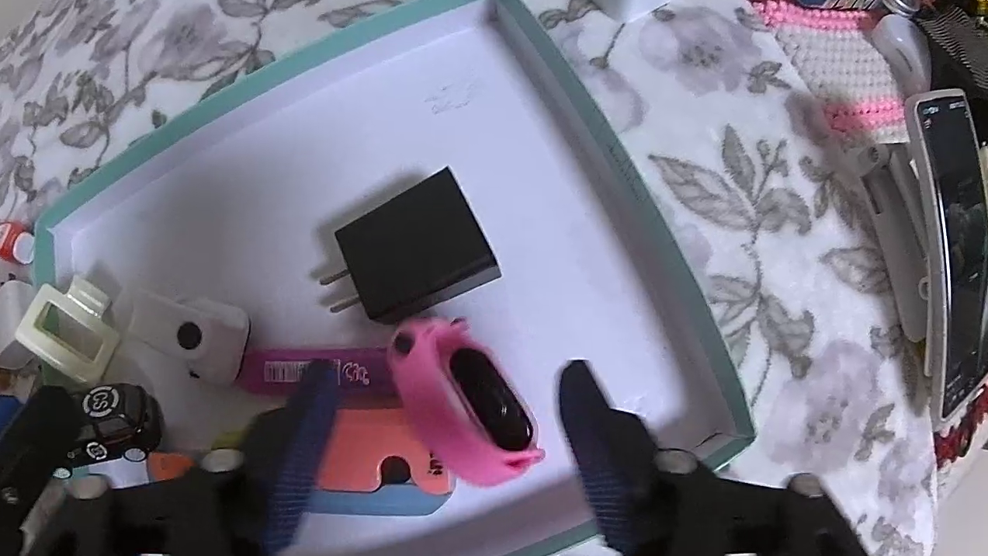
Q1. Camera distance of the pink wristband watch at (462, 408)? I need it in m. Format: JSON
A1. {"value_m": 0.16}

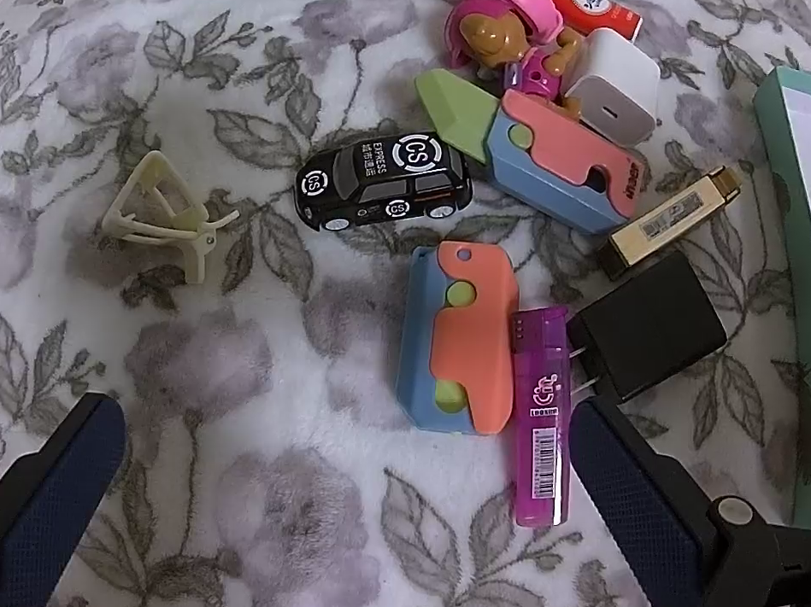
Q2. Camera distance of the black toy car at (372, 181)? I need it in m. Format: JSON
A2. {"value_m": 0.20}

